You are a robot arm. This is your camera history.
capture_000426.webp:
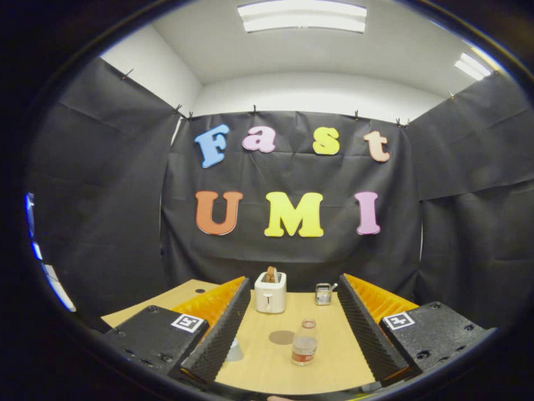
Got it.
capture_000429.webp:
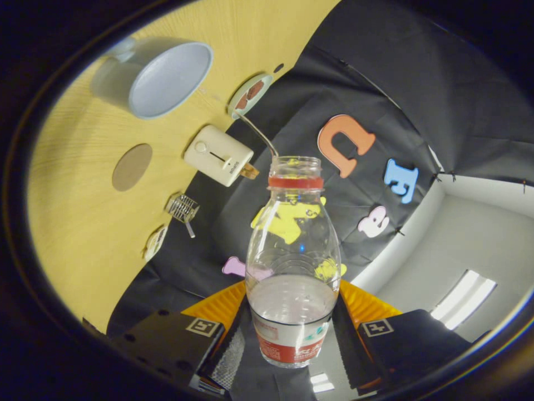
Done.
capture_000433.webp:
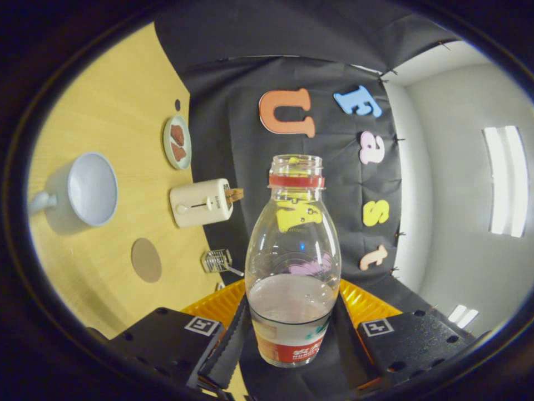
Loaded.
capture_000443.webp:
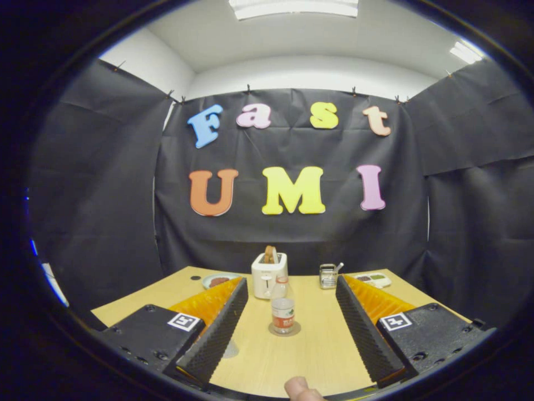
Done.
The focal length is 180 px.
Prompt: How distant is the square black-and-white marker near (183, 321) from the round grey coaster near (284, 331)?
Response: 47.6 cm

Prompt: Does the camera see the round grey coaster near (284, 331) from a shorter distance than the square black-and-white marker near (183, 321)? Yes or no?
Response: No

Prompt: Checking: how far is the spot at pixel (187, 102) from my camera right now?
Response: 122.8 cm

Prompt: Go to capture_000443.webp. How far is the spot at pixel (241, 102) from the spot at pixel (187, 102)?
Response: 51.5 cm

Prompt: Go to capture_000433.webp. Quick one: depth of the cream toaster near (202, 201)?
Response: 44.6 cm

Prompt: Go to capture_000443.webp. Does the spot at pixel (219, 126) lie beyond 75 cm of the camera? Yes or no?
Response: Yes

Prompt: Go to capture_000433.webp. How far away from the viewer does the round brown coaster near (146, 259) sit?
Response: 27.7 cm

